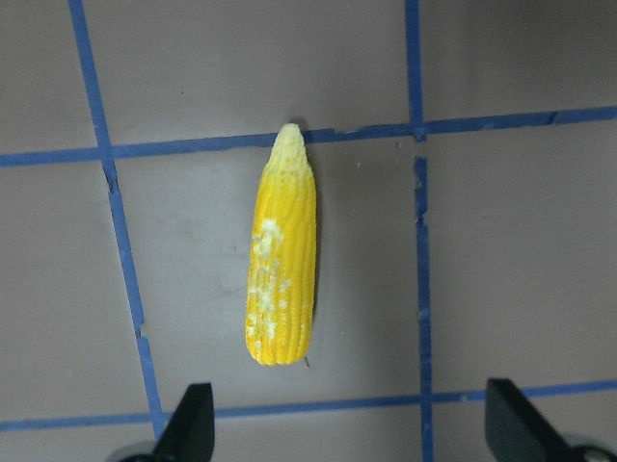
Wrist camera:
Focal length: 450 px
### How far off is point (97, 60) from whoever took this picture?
I'd estimate 32.6 cm.

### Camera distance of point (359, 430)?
Somewhere near 40.9 cm.

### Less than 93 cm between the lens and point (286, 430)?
Yep.

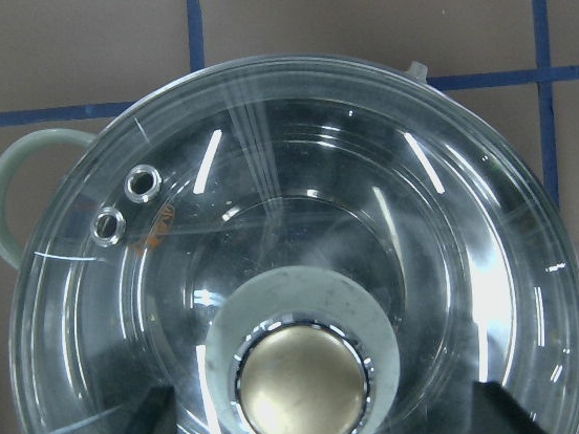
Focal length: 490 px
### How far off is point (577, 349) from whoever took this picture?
I'd estimate 20.0 cm.

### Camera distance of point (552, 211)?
Somewhere near 20.1 cm.

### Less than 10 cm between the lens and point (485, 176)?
Nope.

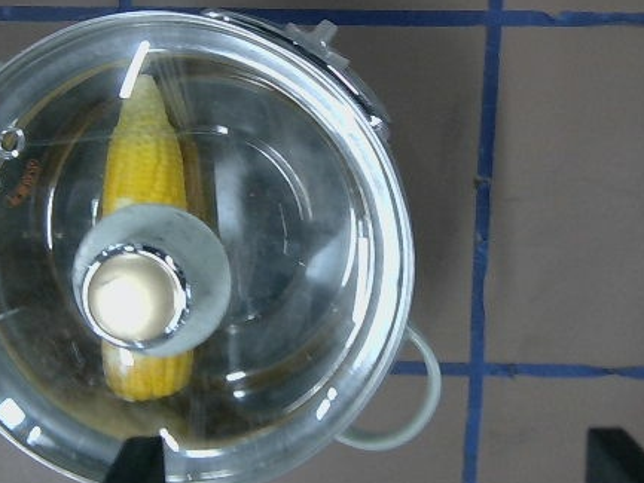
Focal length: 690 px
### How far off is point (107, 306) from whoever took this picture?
I'd estimate 28.1 cm.

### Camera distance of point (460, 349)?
Somewhere near 48.4 cm.

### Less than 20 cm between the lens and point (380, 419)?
Nope.

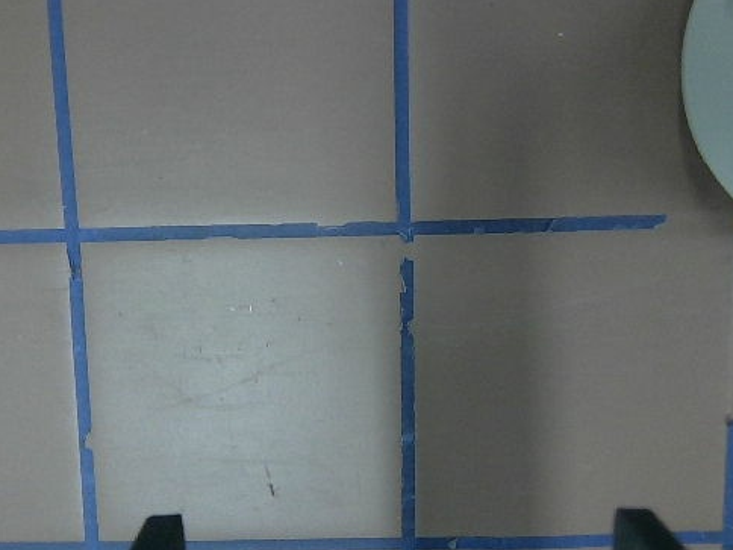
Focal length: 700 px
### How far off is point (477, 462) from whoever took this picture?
I'd estimate 52.5 cm.

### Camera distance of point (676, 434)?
Somewhere near 52.5 cm.

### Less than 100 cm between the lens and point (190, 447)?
Yep.

